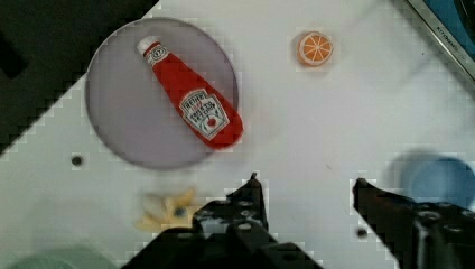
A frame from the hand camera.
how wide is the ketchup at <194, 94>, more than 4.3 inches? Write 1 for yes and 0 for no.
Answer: 0
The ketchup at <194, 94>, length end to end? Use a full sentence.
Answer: Based on the photo, the length of the ketchup at <194, 94> is estimated at 8.1 inches.
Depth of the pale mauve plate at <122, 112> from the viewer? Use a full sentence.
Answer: The pale mauve plate at <122, 112> has a depth from the camera of 21.0 inches.
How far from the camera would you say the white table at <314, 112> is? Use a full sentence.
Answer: From where the picture was taken, the white table at <314, 112> is about 21.8 inches away.
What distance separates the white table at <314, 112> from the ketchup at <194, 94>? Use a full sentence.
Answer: The segment joining the white table at <314, 112> and the ketchup at <194, 94> has a length of 7.7 inches.
